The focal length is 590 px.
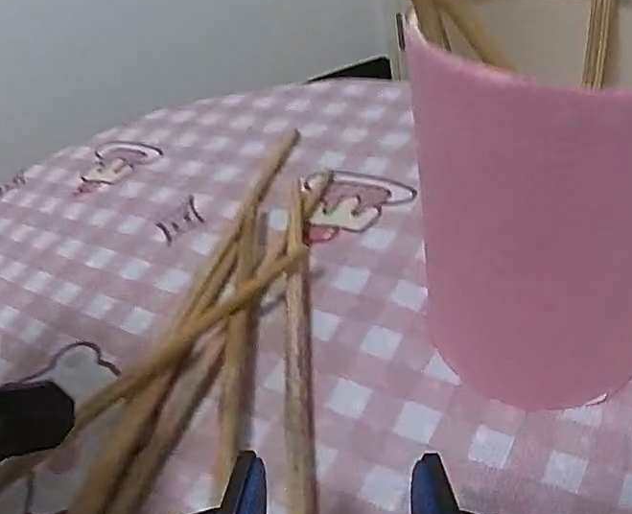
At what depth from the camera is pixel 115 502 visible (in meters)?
0.17

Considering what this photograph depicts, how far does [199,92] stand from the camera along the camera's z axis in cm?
159.9

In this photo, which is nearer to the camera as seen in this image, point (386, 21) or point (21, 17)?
point (21, 17)

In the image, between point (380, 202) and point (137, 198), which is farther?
point (137, 198)

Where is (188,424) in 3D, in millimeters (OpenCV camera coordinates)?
(-43, 55, 188)

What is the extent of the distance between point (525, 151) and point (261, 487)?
8.5 centimetres

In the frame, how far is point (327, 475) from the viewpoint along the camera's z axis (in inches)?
6.58

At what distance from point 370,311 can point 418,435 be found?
5.4 cm

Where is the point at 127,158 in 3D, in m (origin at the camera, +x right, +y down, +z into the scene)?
(-0.110, -0.059, 0.334)

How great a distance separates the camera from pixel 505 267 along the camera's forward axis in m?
0.14

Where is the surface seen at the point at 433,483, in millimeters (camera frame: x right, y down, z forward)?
(22, 42, 103)

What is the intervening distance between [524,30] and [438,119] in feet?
0.20

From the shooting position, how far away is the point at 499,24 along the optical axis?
159 mm

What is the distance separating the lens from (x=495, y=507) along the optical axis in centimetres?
14.9

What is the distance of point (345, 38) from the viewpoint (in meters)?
1.68

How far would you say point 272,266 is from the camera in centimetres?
23.3

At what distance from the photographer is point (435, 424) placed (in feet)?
0.57

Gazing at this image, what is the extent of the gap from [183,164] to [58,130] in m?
1.35

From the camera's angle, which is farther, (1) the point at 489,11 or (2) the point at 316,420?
(2) the point at 316,420

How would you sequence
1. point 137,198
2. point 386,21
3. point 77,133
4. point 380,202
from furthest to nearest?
point 386,21, point 77,133, point 137,198, point 380,202

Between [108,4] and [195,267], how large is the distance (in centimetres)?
135.9

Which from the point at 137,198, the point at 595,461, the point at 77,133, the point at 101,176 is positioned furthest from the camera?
the point at 77,133

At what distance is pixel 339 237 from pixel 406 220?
0.03 metres
